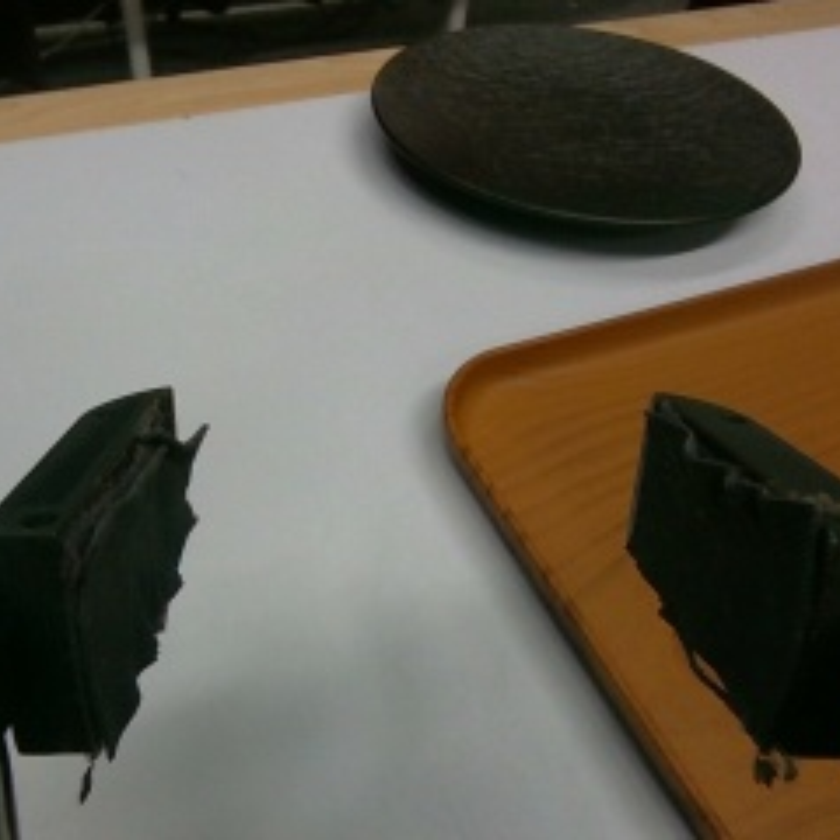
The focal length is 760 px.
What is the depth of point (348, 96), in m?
0.429
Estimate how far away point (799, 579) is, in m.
0.072
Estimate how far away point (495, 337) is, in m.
0.294
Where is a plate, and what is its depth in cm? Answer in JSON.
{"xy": [568, 124], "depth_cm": 39.5}
